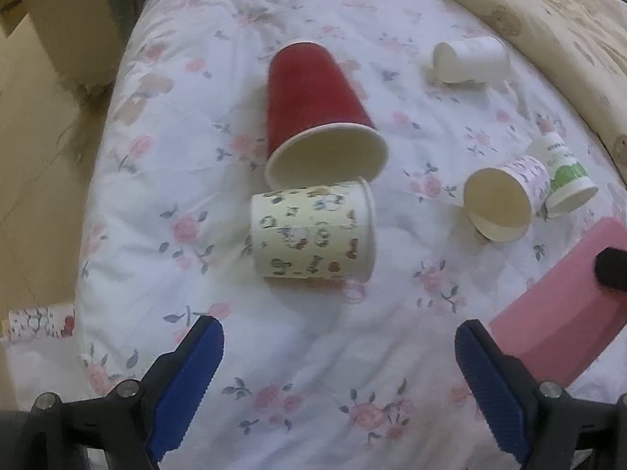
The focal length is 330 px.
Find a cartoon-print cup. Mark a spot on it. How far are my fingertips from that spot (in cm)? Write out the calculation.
Where the fingertips would meet: pixel (337, 319), depth ≈ 13.1 cm
Cartoon-print cup: pixel (314, 232), depth ≈ 18.2 cm
Forward = object depth − fingertip depth = 18.2 − 13.1 = 5.1 cm
Right of the fingertips ≈ -1.3 cm
Down from the fingertips ≈ -3.6 cm
Total distance = √(forward² + right² + down²) = √(5.1² + (-1.3)² + (-3.6)²) = 6.4 cm
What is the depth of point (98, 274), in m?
0.177
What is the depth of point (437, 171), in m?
0.294
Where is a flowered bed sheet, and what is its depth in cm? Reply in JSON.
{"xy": [337, 437], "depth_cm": 18.8}
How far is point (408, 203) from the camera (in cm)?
27.4
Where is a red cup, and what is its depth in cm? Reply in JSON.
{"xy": [323, 134], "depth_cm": 18.7}
